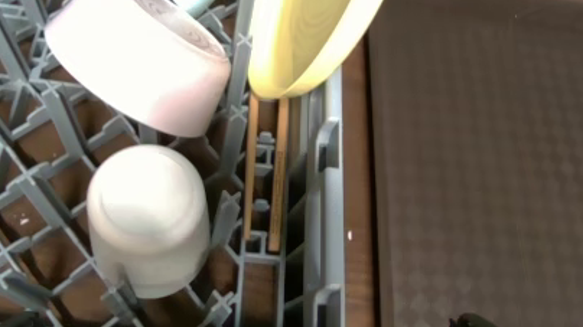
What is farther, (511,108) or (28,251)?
(511,108)

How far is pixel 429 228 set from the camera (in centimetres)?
36.7

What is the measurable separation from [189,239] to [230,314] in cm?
9.7

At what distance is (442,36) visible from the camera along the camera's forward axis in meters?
0.452

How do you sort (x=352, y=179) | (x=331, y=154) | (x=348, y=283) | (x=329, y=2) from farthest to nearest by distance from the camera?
(x=352, y=179), (x=348, y=283), (x=329, y=2), (x=331, y=154)

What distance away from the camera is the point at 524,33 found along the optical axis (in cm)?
47.7

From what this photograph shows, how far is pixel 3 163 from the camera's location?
0.306 m

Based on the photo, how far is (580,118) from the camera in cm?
44.5

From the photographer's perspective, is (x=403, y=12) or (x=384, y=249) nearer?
(x=384, y=249)

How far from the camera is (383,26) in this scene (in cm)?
44.1

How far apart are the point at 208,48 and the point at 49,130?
144 millimetres

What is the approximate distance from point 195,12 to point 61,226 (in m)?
0.177

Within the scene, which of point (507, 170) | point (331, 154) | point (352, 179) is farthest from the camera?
point (507, 170)

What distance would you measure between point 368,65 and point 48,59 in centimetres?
26.4

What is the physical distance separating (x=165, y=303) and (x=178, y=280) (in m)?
0.064

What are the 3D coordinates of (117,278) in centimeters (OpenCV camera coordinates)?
(-9.0, 6.0, 23.4)

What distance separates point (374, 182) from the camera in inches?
14.74

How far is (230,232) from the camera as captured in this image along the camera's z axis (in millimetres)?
296

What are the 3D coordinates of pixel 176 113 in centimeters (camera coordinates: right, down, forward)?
(-6.6, -2.9, 26.4)

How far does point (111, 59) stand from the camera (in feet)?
0.790

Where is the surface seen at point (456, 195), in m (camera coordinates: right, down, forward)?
(0.129, 0.025, 0.384)

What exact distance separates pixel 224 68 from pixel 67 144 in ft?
0.393

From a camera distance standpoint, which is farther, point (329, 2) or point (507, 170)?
point (507, 170)
